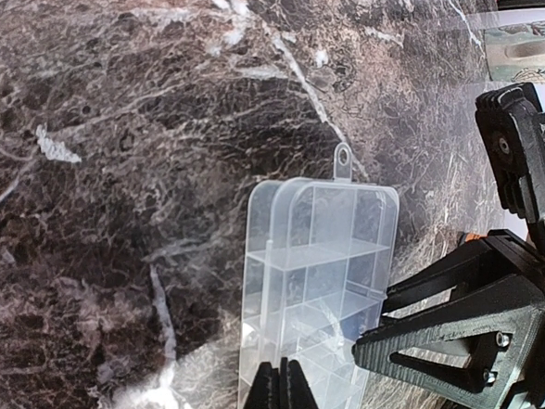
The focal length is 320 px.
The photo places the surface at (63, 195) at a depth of 6.7cm.
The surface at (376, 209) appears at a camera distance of 12.9cm.
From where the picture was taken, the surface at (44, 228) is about 6.4cm away.
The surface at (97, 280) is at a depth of 7.4cm.
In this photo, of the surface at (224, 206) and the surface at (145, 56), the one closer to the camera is the surface at (145, 56).
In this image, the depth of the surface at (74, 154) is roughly 6.7cm.
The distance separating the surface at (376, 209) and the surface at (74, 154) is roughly 11.2cm.
